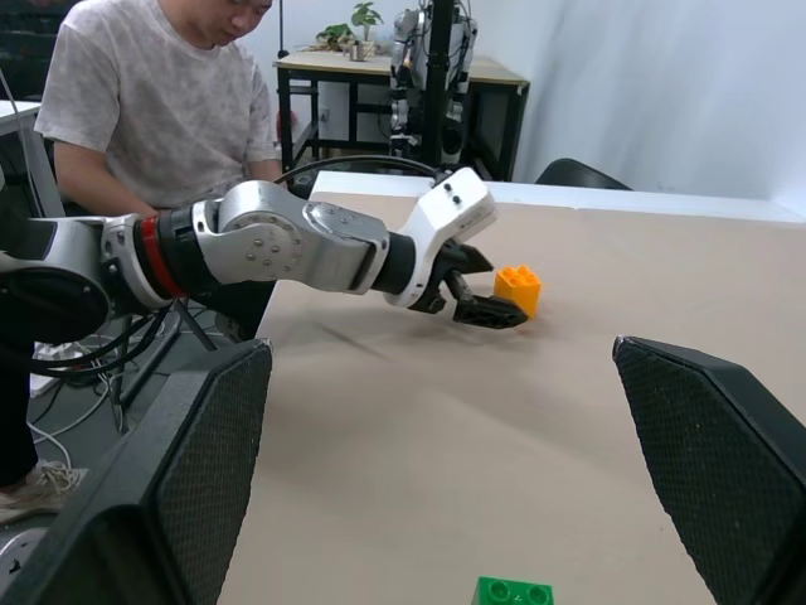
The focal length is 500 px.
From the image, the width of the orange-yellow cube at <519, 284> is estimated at 0.041 metres.
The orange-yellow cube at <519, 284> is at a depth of 0.428 metres.
